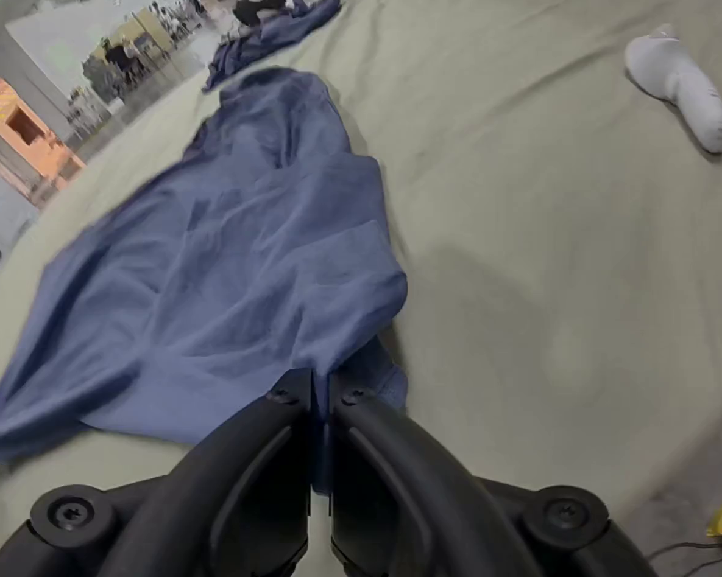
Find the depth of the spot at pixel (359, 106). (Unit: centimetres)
32.3
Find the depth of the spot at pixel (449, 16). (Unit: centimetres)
36.2
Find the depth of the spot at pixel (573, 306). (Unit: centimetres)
15.9
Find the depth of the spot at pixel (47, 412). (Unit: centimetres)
21.7
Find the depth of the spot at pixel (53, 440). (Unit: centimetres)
22.8
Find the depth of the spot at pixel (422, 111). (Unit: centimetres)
28.0
